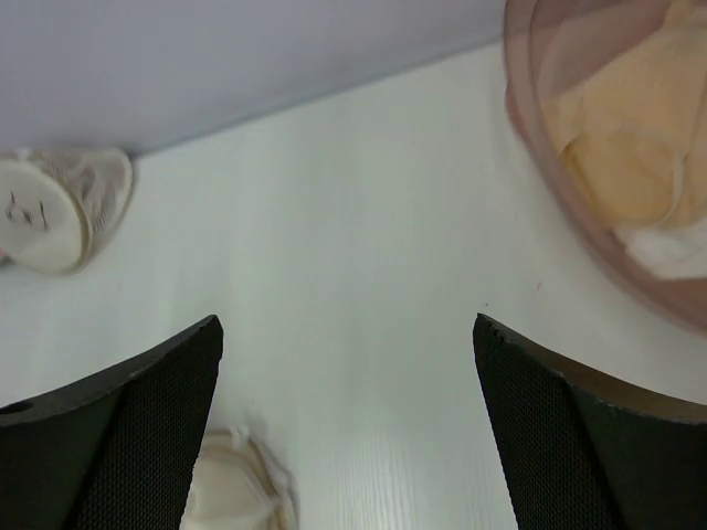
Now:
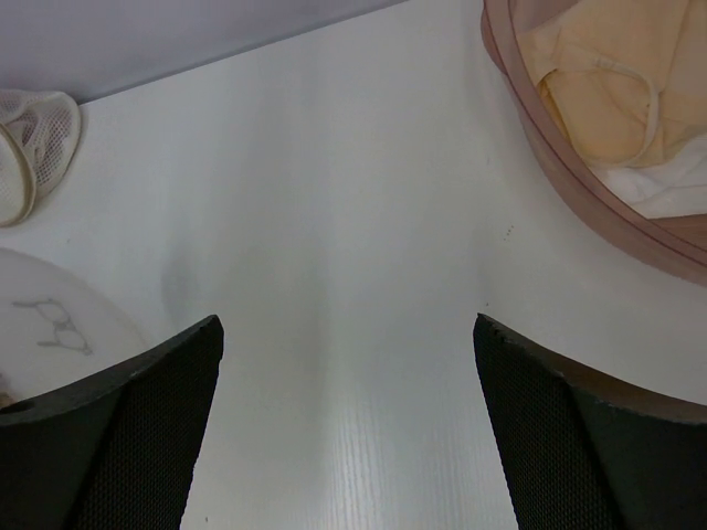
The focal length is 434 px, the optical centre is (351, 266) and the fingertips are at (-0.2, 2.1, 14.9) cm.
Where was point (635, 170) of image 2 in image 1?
[663, 232]
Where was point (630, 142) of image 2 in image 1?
[657, 205]
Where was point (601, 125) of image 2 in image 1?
[627, 187]
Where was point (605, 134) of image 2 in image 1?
[632, 196]
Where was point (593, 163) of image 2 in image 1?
[621, 224]
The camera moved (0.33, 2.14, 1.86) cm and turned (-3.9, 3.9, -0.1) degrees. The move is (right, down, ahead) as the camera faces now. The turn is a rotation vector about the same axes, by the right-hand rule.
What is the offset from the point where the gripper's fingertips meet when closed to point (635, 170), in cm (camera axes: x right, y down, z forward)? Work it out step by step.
Match in image 1: (663, 232)
Lens distortion: small
With the camera's turn undone = (663, 232) rotated by (3.9, -3.9, 0.1) degrees = (622, 205)
Shift in y = 205 − 170 = 35 px
Pixels from centre = 205 − 266 = -61 px
Depth = (focal length × move down − pixels from centre × move ahead) ÷ shift = (434 × 2.14 − (-61) × 1.86) ÷ 35 = (928.76 − (-113.46)) ÷ 35 = 1042.22 ÷ 35 = 29.8 cm
Right of the camera ≈ 19.8 cm
Down from the camera ≈ -6.6 cm
From the fingertips = (right, down, depth) − fingertips = (19.8, -6.6, 29.8) − (-0.2, 2.1, 14.9) = (20.0, -8.7, 14.9) cm
If I closed now, would that point be between the fingertips? no
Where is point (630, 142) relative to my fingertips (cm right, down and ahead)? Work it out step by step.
Match in image 1: (657, 205)
Lens distortion: small
With the camera's turn undone = (657, 205) rotated by (3.9, -3.9, 0.1) degrees = (618, 178)
Shift in y = 178 − 142 = 36 px
Pixels from centre = 178 − 266 = -88 px
Depth = (focal length × move down − pixels from centre × move ahead) ÷ shift = (434 × 2.14 − (-88) × 1.86) ÷ 36 = (928.76 − (-163.68)) ÷ 36 = 1092.44 ÷ 36 = 30.3 cm
Right of the camera ≈ 19.8 cm
Down from the camera ≈ -8.7 cm
From the fingertips = (right, down, depth) − fingertips = (19.8, -8.7, 30.3) − (-0.2, 2.1, 14.9) = (20.0, -10.8, 15.4) cm
If I closed now, would that point be between the fingertips? no
